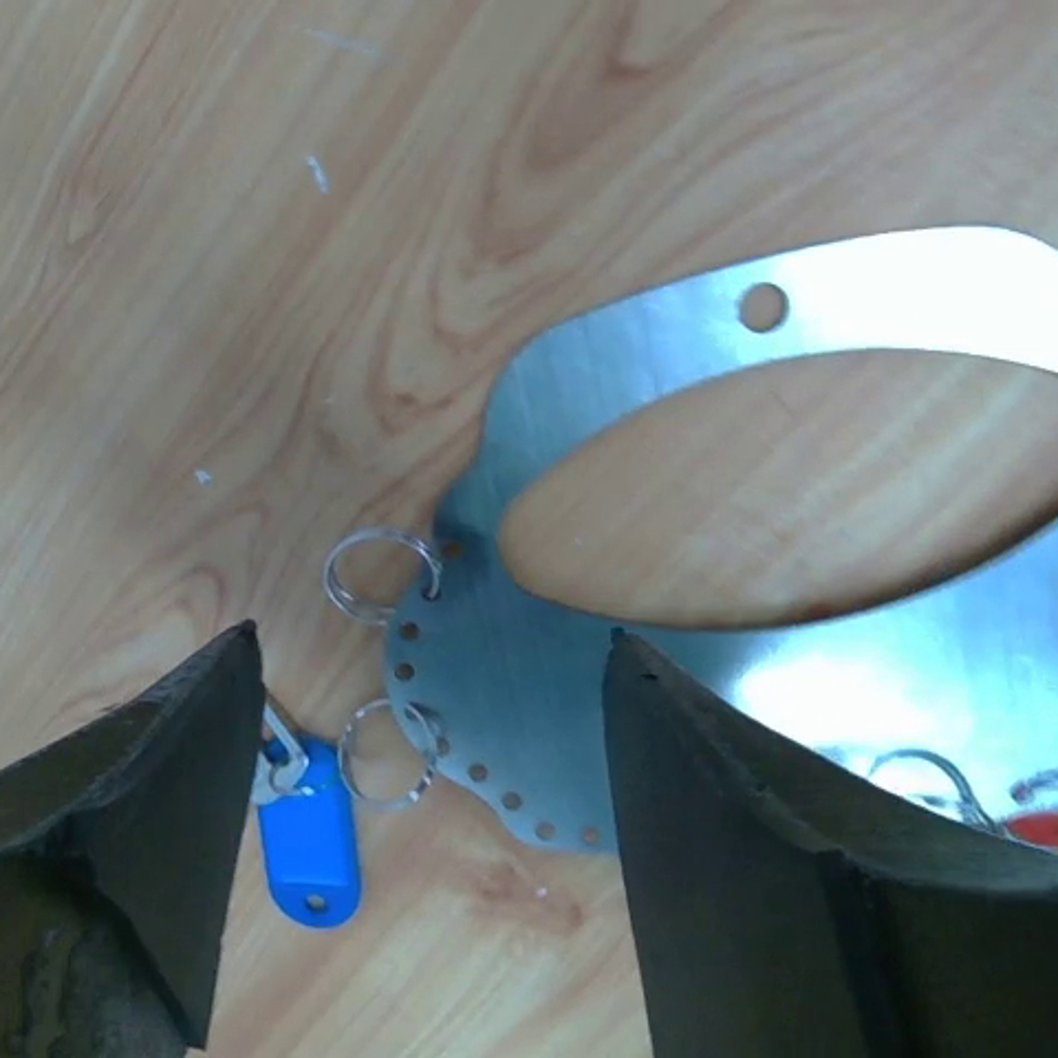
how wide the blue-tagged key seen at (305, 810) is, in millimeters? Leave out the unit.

21

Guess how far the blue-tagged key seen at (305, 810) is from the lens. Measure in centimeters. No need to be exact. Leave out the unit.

21

